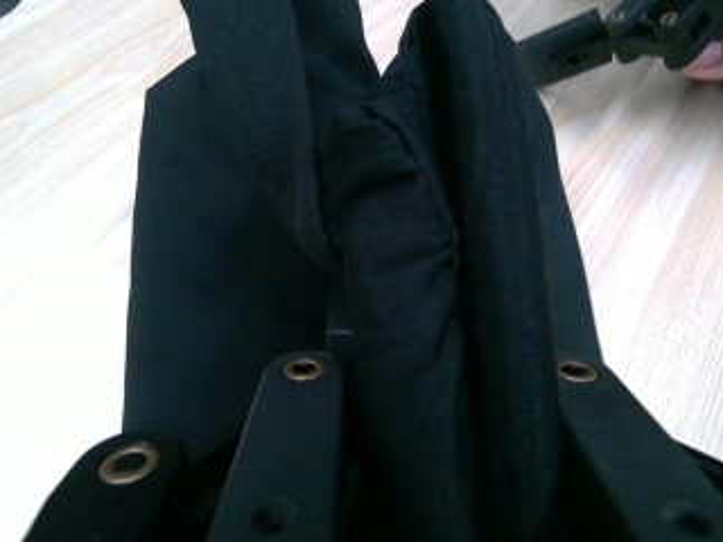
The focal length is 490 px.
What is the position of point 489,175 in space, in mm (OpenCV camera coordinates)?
(21, -16, 80)

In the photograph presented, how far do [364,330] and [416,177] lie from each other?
0.028 metres

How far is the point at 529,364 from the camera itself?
0.233 ft

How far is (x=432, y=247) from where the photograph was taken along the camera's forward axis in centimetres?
8.0

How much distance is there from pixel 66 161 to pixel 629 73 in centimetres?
26.4

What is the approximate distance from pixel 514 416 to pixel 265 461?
0.035 meters

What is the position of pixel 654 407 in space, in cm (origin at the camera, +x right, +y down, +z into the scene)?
(10.3, 4.8, 16.9)

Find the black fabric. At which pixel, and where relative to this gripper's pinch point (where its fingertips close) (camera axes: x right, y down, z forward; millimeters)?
(398, 226), offset (-5, -15, -30)

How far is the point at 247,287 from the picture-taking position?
0.536 ft

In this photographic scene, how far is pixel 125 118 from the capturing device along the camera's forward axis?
0.677 feet

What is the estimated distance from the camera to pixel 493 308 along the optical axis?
0.245 ft

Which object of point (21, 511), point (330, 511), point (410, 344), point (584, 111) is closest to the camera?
point (330, 511)

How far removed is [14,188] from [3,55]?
7.5cm

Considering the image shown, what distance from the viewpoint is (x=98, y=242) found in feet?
0.590

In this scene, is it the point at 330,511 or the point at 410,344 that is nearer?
the point at 330,511

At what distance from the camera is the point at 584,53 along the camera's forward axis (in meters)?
0.204

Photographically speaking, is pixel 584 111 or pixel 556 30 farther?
pixel 584 111

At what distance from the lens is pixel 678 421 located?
16.7 centimetres
